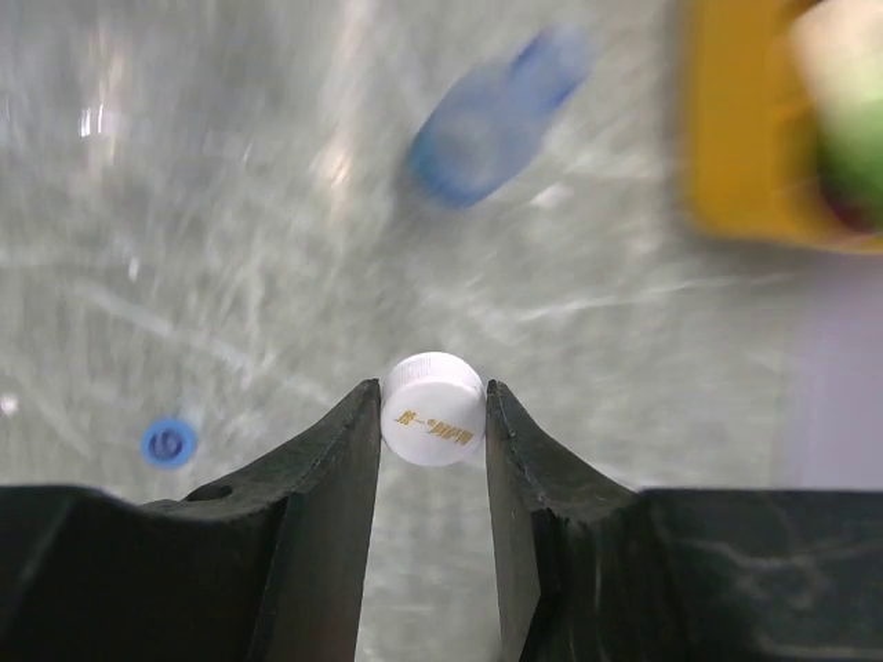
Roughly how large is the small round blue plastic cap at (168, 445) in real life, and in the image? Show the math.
Actual span ≈ 3.3 cm
Opposite edges: (168, 418), (168, 468)
Apparent span = 468 − 418 = 50 px
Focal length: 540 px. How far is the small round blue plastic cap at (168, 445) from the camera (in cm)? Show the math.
Depth = focal length × actual span / apparent span = 540 × 3.3 / 50 = 35.6 cm
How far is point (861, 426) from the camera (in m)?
0.48
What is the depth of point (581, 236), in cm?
43.6
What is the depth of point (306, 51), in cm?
35.8
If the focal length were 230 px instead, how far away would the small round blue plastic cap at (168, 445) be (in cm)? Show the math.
Depth = focal length × actual span / apparent span = 230 × 3.3 / 50 = 15.2 cm
